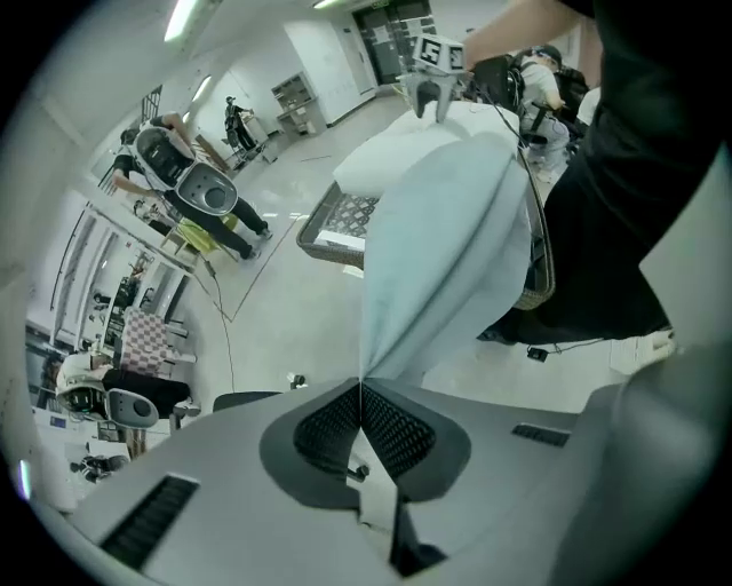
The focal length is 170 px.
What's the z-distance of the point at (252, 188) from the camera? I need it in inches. 100.1 inches or so.
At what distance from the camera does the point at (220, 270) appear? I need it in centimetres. The point at (220, 270) sits about 178.9 centimetres away.
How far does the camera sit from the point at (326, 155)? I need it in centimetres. I'd estimate 212.5 centimetres.
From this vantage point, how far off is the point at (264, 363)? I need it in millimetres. About 1126 millimetres from the camera.
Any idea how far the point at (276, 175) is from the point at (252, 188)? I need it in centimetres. That's roughly 57.6 centimetres.
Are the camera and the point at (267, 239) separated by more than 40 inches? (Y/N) Y
